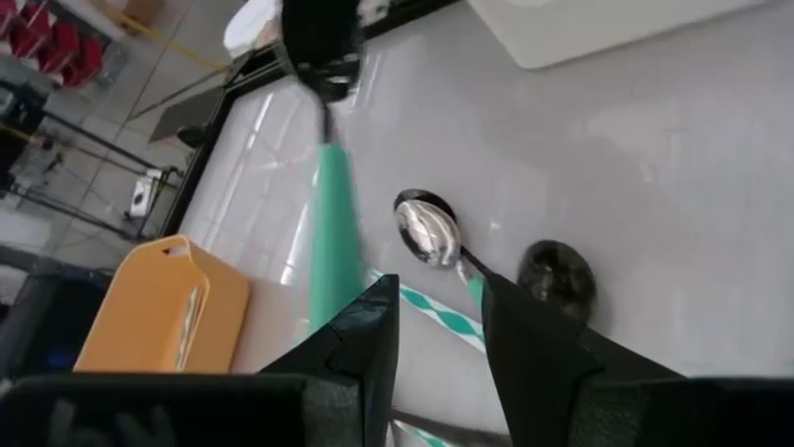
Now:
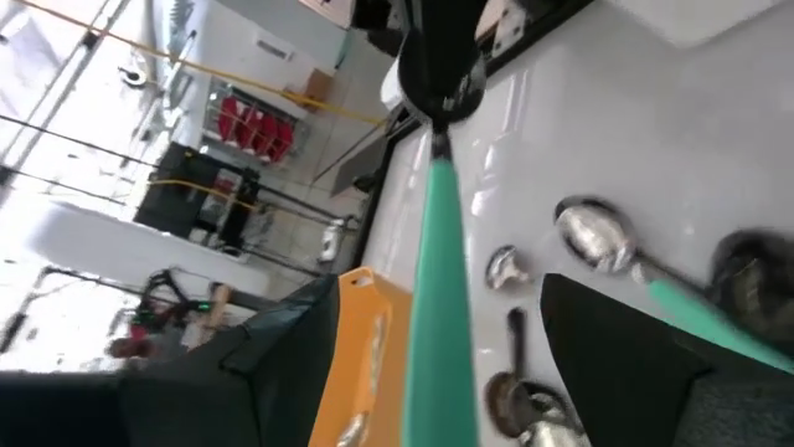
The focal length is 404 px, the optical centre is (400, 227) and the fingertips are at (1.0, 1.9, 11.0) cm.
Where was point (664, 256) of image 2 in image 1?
[483, 255]
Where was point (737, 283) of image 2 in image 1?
[535, 285]
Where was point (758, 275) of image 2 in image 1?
[549, 280]
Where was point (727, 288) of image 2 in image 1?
[529, 288]
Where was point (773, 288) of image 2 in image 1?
[559, 293]
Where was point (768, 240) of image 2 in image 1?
[560, 250]
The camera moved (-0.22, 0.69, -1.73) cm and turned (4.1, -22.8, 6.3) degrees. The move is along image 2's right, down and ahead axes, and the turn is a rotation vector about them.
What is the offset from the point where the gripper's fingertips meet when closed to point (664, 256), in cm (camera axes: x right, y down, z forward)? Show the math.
In image 1: (483, 255)
Lens distortion: small, but the shift is too small to rely on once the turn is undone
Estimated depth ≈ 24.2 cm
Right of the camera ≈ 16.0 cm
Down from the camera ≈ 1.8 cm
Offset = (right, down, depth) − fingertips = (16.0, 1.8, 24.2) − (1.0, 1.9, 11.0) = (15.0, -0.1, 13.2) cm
Between the fingers? no
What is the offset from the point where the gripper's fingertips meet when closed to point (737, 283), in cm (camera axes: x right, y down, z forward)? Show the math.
In image 1: (535, 285)
Lens distortion: small, but the shift is too small to rely on once the turn is undone
Estimated depth ≈ 19.5 cm
Right of the camera ≈ 16.5 cm
Down from the camera ≈ 2.8 cm
Offset = (right, down, depth) − fingertips = (16.5, 2.8, 19.5) − (1.0, 1.9, 11.0) = (15.5, 0.9, 8.5) cm
Between the fingers? no
